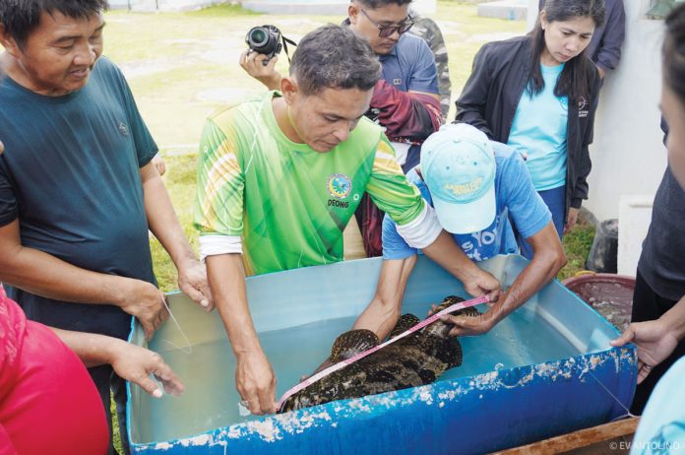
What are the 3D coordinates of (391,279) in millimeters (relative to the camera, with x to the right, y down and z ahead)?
(223, 236, 2559)

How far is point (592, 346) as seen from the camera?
2225 millimetres

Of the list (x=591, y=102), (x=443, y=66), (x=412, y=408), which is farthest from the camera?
(x=443, y=66)

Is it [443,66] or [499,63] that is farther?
[443,66]

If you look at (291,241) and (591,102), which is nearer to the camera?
(291,241)

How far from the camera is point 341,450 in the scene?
67.9 inches

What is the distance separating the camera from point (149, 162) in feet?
8.52

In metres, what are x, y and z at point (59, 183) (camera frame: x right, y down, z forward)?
(-1.01, -0.16, 2.00)

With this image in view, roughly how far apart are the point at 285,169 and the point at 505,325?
132cm

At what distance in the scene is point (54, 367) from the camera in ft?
5.24

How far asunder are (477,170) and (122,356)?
150 cm

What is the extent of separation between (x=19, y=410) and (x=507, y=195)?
2028mm

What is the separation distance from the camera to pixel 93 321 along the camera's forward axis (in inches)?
88.0

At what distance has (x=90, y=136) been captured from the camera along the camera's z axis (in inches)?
83.0

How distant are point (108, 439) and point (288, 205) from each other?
1.09 meters

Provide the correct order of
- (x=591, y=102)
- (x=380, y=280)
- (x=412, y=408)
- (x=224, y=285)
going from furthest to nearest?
1. (x=591, y=102)
2. (x=380, y=280)
3. (x=224, y=285)
4. (x=412, y=408)

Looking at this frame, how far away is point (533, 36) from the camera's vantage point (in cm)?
344

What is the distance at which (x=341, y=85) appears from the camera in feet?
6.58

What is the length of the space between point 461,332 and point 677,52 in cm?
169

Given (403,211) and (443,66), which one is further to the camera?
(443,66)

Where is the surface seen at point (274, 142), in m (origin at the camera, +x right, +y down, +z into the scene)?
(-0.28, -0.34, 2.26)

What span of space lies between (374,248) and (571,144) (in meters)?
1.38

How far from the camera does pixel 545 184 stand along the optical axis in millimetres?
3539
